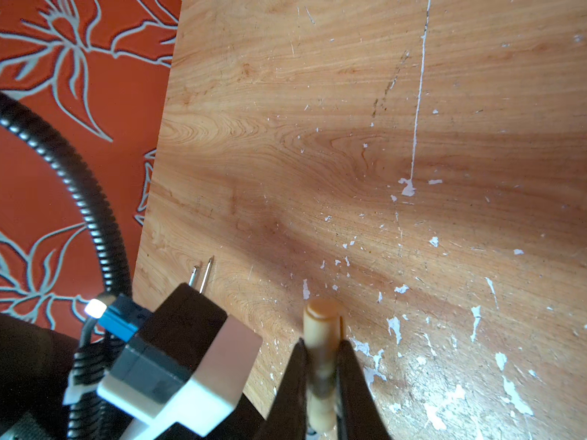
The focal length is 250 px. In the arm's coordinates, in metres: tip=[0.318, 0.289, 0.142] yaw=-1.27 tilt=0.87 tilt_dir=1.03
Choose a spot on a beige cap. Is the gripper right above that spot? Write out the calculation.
Beige cap: at (321, 316)
Going straight down, the gripper lands at: (419, 300)
Error right in the picture ≈ 0.009 m (measured in the arm's xy plane; from this camera angle, the point appears left of the landing spot)
Error up in the picture ≈ 0.016 m (measured in the arm's xy plane; from this camera angle, the point appears below the landing spot)
Picture right, in the arm's axes = (cos(yaw), sin(yaw)) = (cos(-1.27), sin(-1.27)) = (0.296, -0.955)
Picture up, in the arm's axes = (-sin(yaw), cos(yaw)) = (0.955, 0.296)
Move = error right × picture right + error up × picture up = 0.009 × (0.296, -0.955) + 0.016 × (0.955, 0.296) = (0.018, -0.004) m
Goal = tip + move = (0.318, 0.289) + (0.018, -0.004) = (0.336, 0.285) m
Length of the move = √(0.018² + (-0.004)²) = 0.018 m
Lined up (within 0.02 m)? 0.018 < 0.02, so yes
